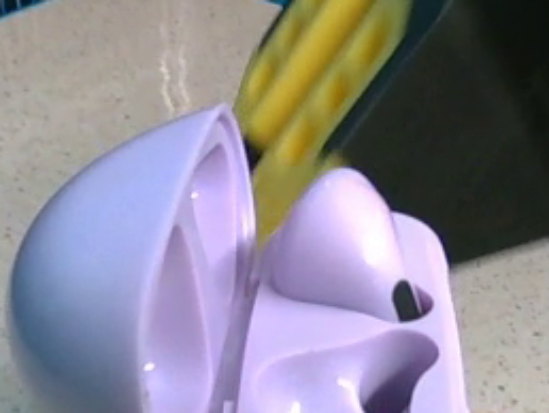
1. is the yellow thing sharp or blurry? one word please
blurry
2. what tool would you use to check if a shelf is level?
a spirit level
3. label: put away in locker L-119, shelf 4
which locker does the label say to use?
locker L-119
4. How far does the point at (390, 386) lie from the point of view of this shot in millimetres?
74 mm.
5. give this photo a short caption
open lavender case on a speckled surface
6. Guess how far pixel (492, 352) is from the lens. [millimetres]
460 mm.
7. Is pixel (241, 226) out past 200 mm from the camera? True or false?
False.
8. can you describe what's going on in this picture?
a pale purple case with a rounded lid is open in the foreground, and a smooth rounded piece of the same colour sits inside it. a blurry yellow object is right behind it. the surface around them is beige and speckled, with a large dark area on the right.
